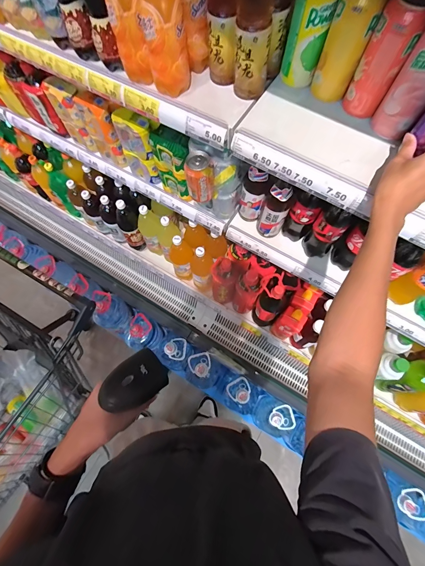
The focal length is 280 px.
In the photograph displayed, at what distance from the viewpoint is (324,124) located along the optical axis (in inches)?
20.81

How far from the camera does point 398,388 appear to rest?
3.001 feet

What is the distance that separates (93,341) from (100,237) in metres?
0.583

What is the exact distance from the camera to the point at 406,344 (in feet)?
2.845

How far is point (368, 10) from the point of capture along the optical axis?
1.281ft

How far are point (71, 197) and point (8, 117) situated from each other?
0.316 metres

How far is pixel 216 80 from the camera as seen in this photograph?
1.803 ft

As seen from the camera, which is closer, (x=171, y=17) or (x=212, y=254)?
(x=171, y=17)

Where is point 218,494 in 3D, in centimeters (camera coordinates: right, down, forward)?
(0.6, 22.0, 29.2)

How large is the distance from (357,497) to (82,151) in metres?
1.094

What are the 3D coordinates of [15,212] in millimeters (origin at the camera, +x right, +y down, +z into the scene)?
(-1010, -362, 1446)

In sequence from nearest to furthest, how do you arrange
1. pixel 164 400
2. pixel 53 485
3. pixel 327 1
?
pixel 53 485
pixel 327 1
pixel 164 400

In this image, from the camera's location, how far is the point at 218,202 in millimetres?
748

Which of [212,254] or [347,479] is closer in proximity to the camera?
[347,479]

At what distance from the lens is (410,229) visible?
1.538 ft

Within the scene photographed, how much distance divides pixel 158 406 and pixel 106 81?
51.23 inches

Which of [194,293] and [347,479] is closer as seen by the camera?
[347,479]

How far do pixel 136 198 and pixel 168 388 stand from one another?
0.911 meters

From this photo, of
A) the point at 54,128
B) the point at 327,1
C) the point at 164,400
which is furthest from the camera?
the point at 164,400

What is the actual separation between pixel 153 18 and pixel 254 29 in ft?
0.512

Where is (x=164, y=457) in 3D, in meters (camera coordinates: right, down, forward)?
(-0.079, 0.288, 0.466)

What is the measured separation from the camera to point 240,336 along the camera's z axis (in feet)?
3.902

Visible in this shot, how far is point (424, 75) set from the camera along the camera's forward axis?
391 mm
